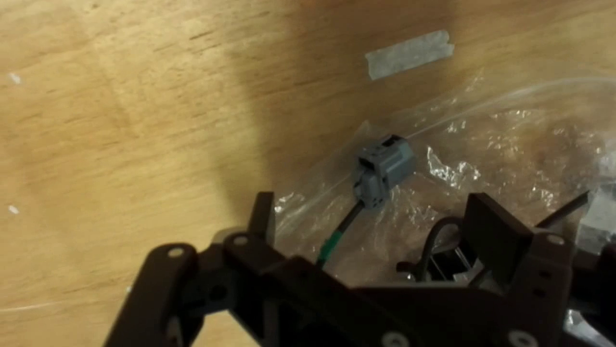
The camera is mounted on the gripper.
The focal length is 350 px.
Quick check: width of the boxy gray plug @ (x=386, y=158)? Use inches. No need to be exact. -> 1 inch
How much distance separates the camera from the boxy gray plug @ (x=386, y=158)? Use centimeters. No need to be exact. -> 17 centimeters
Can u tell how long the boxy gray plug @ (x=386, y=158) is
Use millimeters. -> 38 millimeters
